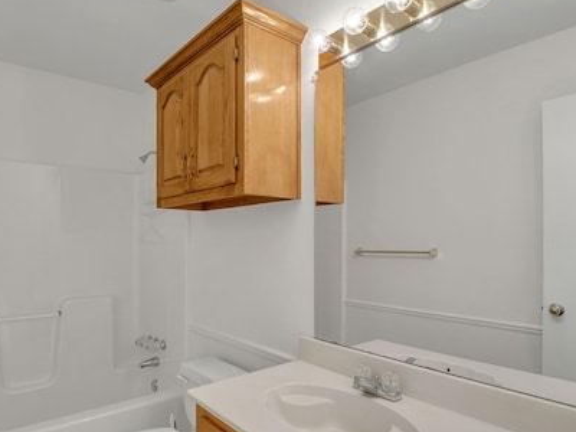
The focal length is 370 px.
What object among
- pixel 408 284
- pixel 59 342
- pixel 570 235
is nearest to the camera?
pixel 570 235

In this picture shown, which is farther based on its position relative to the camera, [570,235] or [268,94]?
[268,94]

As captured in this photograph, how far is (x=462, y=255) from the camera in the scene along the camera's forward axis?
3.92 feet

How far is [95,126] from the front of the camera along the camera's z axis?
268 cm

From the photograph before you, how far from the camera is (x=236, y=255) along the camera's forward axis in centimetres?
190

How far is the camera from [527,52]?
3.65 feet

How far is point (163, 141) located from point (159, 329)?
1415 mm

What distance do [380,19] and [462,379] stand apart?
122 centimetres

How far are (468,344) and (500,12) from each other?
3.15 ft

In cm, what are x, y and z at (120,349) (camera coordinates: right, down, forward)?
(-132, 105, 264)

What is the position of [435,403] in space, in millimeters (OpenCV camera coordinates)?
(426, 562, 1126)

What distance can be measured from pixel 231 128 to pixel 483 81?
0.81 meters

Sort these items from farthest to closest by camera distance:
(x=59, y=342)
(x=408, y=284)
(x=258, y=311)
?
(x=59, y=342)
(x=258, y=311)
(x=408, y=284)

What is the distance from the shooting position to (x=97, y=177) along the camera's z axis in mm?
2651

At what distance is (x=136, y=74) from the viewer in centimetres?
258

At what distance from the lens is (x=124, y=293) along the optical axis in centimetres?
274

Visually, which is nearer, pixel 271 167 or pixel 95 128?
pixel 271 167

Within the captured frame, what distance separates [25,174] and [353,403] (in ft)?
8.13

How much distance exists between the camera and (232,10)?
144 cm

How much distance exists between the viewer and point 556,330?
1.03 metres

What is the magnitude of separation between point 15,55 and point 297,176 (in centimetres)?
207

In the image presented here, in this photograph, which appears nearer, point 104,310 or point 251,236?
point 251,236

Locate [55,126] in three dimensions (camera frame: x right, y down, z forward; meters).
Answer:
(-1.69, -0.65, 2.49)
